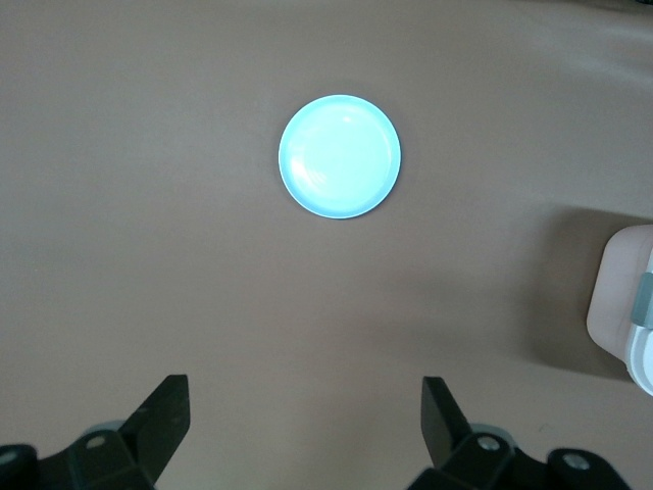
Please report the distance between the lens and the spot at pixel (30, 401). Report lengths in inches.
Its depth is about 26.8 in.
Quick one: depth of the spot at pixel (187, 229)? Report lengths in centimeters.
63.9 cm or so.
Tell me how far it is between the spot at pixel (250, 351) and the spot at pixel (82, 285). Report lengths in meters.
About 0.303 m.
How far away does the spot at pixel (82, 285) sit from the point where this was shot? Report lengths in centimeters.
It's 65.6 cm away.
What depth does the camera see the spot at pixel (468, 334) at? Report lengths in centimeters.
It's 63.5 cm away.
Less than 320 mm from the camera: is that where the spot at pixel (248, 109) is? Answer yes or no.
No.
